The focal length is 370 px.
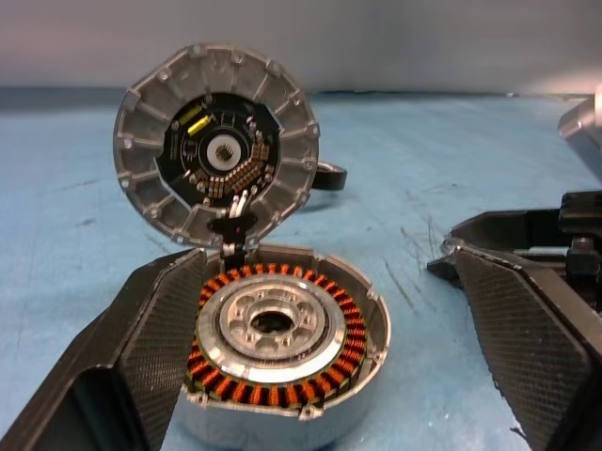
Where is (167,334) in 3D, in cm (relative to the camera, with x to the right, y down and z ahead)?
(-2.8, 2.3, 7.8)

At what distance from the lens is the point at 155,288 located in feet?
0.250

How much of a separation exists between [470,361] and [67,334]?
19.3 cm

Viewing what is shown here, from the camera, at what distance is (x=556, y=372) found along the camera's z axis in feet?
0.212

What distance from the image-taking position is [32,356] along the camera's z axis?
0.162 meters

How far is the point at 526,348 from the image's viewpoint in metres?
0.073

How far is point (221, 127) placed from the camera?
0.548 feet

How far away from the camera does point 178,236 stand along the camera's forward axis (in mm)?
169

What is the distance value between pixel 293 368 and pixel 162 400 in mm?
64

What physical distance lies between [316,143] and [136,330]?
0.127 metres

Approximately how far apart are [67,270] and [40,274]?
13 mm

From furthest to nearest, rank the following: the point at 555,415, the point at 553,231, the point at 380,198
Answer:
the point at 380,198, the point at 553,231, the point at 555,415

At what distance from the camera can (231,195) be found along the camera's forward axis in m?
0.176

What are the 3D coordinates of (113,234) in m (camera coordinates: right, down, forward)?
(-0.121, 0.004, 0.239)

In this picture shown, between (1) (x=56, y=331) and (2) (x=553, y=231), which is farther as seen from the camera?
(2) (x=553, y=231)

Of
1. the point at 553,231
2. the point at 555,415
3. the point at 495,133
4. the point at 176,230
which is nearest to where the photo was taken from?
the point at 555,415

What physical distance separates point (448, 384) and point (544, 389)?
0.351 ft

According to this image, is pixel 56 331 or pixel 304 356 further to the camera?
pixel 56 331

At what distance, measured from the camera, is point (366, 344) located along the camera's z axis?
151mm

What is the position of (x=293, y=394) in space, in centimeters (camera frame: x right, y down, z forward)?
(-0.2, 5.6, 12.3)

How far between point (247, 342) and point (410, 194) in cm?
22.1

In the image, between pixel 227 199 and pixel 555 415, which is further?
pixel 227 199

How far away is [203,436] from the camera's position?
5.14 inches
